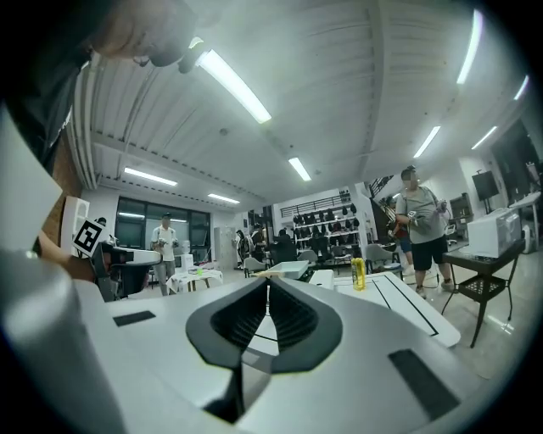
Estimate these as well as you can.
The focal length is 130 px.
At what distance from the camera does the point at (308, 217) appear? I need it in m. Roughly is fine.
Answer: Approx. 3.71 m.
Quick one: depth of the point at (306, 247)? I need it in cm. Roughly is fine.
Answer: Approx. 365 cm.
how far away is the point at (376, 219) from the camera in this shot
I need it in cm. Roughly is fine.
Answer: Approx. 428 cm.
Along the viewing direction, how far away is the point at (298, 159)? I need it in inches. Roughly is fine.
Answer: Approx. 87 in.
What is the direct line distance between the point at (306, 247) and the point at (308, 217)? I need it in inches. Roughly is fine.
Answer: Approx. 36 in.
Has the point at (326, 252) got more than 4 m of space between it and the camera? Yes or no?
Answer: No.
